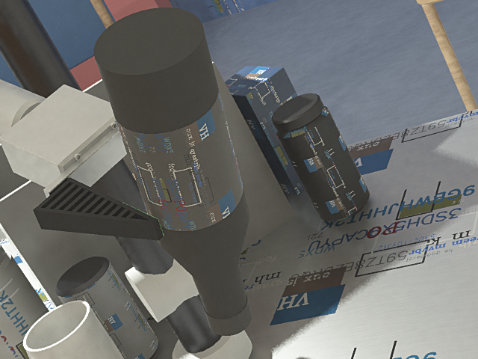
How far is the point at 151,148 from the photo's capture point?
1.910 feet

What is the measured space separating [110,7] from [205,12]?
0.65 meters

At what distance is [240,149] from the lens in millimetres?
1264

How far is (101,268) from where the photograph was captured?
3.745ft

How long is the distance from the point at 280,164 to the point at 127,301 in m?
0.29

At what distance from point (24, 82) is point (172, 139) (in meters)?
0.41

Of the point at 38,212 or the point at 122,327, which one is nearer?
the point at 38,212

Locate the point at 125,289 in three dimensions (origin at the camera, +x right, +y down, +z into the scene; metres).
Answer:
(-0.123, 0.120, 1.168)

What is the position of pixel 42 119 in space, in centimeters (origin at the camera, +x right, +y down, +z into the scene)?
(-12.9, -4.0, 70.4)

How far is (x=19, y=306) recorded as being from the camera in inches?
49.07

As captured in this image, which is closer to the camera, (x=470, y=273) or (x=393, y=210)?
(x=470, y=273)

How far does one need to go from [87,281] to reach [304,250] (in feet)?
0.84

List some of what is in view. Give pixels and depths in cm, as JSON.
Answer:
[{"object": "bottle", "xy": [181, 150], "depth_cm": 58.3}]

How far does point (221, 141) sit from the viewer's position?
0.60 m

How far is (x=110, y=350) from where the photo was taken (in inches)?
43.33

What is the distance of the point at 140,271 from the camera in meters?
1.04

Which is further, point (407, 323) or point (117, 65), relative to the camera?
point (407, 323)

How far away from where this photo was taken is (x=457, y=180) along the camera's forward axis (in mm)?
1200
